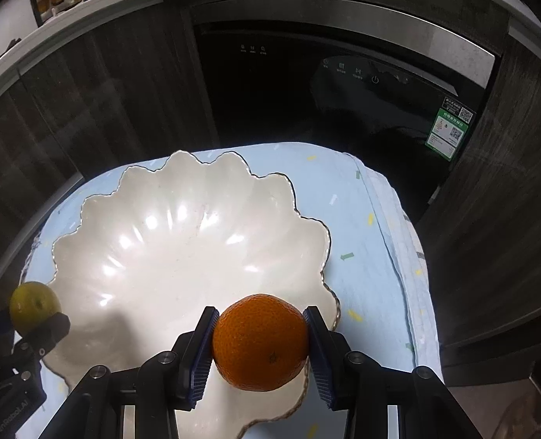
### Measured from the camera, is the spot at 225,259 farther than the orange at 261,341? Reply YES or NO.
YES

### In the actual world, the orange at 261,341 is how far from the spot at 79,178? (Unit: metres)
approx. 0.628 metres

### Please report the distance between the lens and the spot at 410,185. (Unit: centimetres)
approx. 34.1 centimetres

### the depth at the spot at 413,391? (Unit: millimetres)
approx. 53 millimetres

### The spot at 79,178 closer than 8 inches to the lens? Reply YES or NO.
NO

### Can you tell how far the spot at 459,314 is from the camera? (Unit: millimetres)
approx. 376 millimetres

